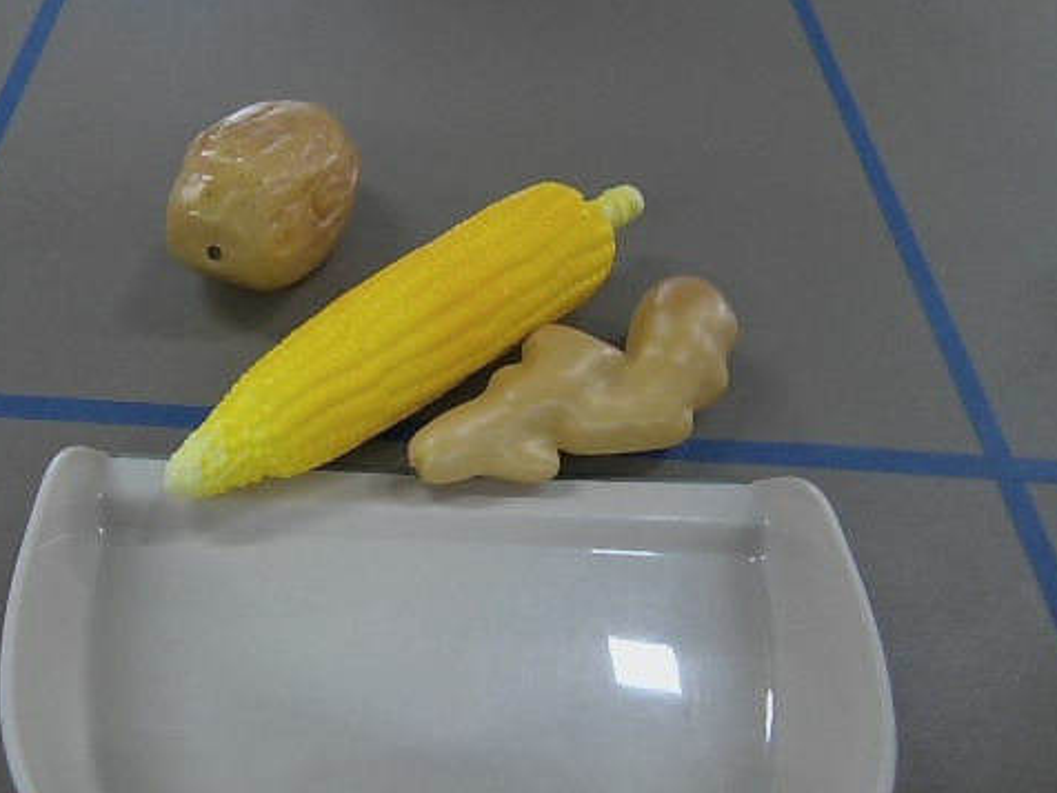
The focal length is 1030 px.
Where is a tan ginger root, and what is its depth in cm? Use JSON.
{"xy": [582, 396], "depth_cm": 33.6}
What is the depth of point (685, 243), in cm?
43.0
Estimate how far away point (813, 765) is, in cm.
27.5
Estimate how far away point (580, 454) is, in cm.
35.2
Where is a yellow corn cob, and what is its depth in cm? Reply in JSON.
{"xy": [458, 300], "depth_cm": 33.6}
